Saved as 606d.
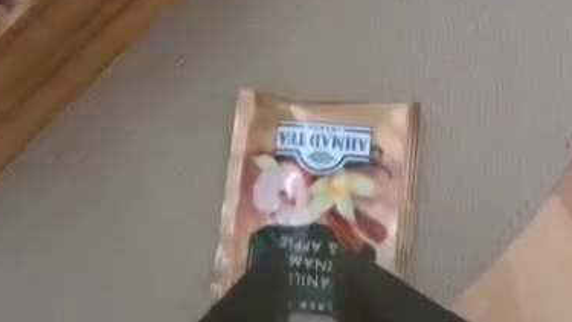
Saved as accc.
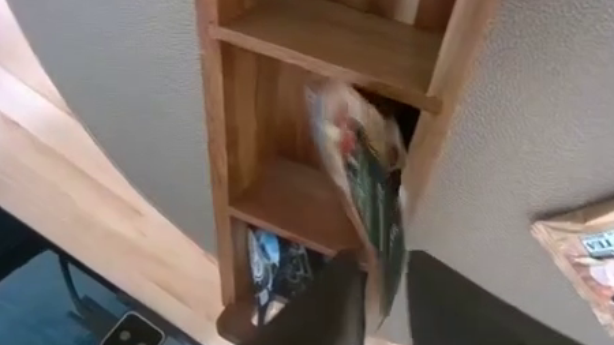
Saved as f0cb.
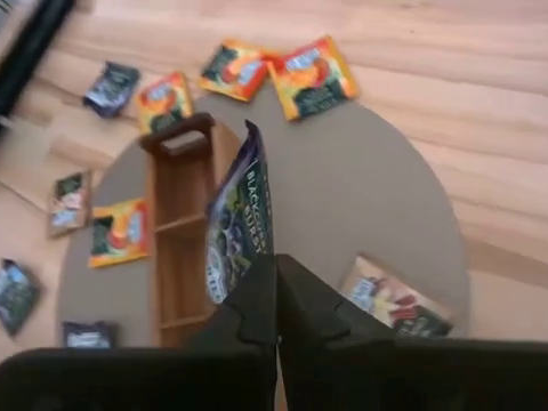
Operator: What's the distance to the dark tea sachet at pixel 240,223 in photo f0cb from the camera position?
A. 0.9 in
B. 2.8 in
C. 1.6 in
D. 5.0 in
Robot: D
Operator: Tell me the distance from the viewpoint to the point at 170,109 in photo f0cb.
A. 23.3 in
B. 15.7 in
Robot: B
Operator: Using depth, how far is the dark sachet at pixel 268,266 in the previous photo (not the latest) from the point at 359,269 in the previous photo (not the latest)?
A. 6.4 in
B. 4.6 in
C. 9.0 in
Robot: B
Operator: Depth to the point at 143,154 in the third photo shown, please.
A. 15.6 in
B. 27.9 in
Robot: A
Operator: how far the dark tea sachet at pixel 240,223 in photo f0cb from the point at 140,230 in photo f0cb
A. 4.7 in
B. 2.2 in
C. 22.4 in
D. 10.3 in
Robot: D
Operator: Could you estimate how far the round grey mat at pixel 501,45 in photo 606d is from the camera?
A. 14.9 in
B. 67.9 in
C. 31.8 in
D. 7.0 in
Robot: D
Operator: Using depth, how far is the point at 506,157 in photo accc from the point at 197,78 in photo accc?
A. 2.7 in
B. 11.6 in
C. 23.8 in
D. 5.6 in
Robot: D
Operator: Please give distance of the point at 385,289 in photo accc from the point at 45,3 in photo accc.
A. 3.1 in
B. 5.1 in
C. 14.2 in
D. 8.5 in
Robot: D
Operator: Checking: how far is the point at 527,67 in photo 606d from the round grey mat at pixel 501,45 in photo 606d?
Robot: 0.5 in
